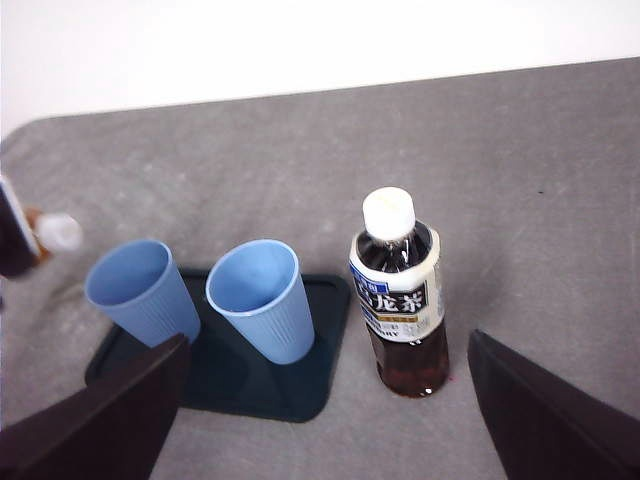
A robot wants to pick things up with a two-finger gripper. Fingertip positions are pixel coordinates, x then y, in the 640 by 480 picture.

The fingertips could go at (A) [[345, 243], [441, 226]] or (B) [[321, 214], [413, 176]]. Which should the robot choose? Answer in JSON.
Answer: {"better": "A", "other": "misses"}

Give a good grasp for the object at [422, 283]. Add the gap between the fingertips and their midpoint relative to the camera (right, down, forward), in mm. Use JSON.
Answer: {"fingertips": [[339, 262], [451, 215]], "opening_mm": 79, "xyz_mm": [43, 0, 287]}

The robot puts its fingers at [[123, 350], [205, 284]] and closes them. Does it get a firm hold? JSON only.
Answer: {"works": false, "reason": "slips"}

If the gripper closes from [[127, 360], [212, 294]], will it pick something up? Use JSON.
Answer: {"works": false, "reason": "misses"}

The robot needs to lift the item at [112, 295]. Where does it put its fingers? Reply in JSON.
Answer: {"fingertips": [[102, 320], [181, 260]]}

